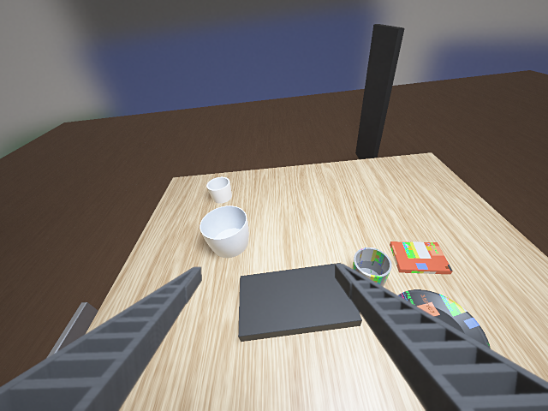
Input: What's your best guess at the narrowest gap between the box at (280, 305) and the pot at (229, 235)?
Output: 0.067 m
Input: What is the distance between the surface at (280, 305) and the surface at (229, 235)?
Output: 0.238 m
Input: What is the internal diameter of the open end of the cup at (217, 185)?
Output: 0.062 m
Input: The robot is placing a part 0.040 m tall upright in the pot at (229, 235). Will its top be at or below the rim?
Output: yes
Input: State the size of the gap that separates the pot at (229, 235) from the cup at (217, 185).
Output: 0.113 m
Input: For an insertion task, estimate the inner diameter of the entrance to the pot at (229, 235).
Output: 0.105 m
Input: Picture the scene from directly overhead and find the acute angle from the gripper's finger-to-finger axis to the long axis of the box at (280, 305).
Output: 3 degrees
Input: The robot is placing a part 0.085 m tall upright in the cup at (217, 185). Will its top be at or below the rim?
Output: no
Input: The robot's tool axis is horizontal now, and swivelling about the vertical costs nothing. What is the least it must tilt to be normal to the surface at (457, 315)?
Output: 71 degrees
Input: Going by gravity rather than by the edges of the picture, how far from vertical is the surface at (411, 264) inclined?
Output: 90 degrees
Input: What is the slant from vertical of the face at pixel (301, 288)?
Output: 90 degrees
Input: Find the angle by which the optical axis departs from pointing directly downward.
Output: 50 degrees
